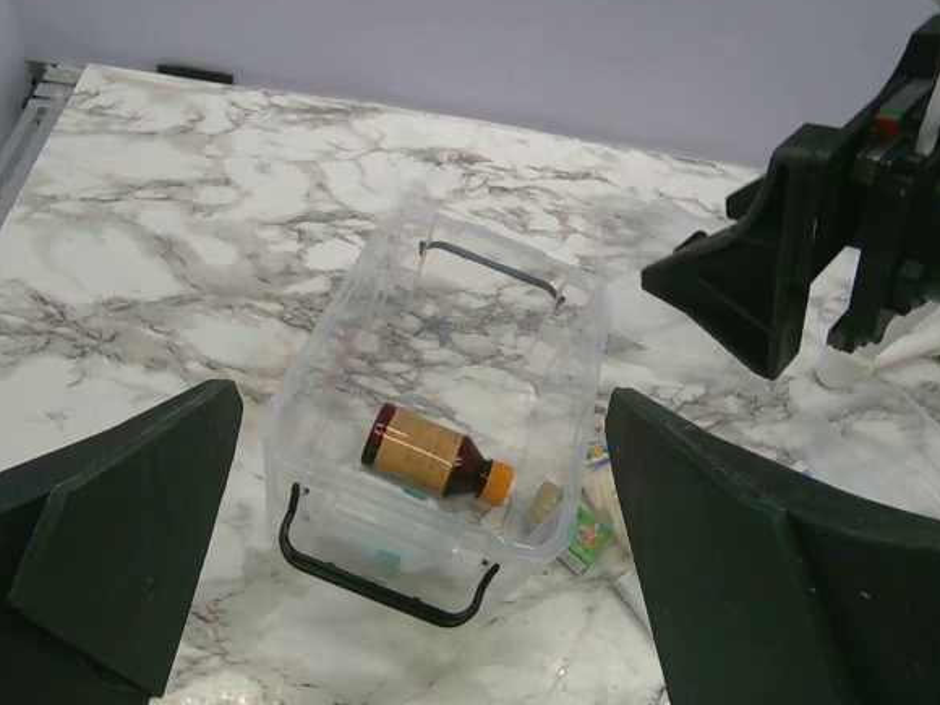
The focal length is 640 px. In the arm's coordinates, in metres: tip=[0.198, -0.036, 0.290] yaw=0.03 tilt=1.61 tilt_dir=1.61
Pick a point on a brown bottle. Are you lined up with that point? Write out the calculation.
Brown bottle: pixel (441, 461)
Spot straight below the gripper: (315, 682)
Error right in the picture ≈ 0.061 m
Error up in the picture ≈ 0.122 m
Picture right, in the arm's axes = (cos(yaw), sin(yaw)) = (cos(0.03), sin(0.03)) = (1.000, 0.030)
Picture up, in the arm's axes = (-sin(yaw), cos(yaw)) = (-0.030, 1.000)
Move = error right × picture right + error up × picture up = 0.061 × (1.000, 0.030) + 0.122 × (-0.030, 1.000) = (0.057, 0.124) m
Goal = tip + move = (0.198, -0.036) + (0.057, 0.124) = (0.255, 0.088) m
Distance to move = √(0.057² + 0.124²) = 0.136 m
Lined up (within 0.02 m)? 0.136 ≥ 0.02, so no
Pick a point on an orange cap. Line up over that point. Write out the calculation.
Orange cap: pixel (495, 493)
Spot straight below the gripper: (315, 682)
Error right in the picture ≈ 0.099 m
Error up in the picture ≈ 0.109 m
Picture right, in the arm's axes = (cos(yaw), sin(yaw)) = (cos(0.03), sin(0.03)) = (1.000, 0.030)
Picture up, in the arm's axes = (-sin(yaw), cos(yaw)) = (-0.030, 1.000)
Move = error right × picture right + error up × picture up = 0.099 × (1.000, 0.030) + 0.109 × (-0.030, 1.000) = (0.096, 0.112) m
Goal = tip + move = (0.198, -0.036) + (0.096, 0.112) = (0.294, 0.076) m
Distance to move = √(0.096² + 0.112²) = 0.148 m
Lined up before moving (within 0.02 m)? 0.148 ≥ 0.02, so no
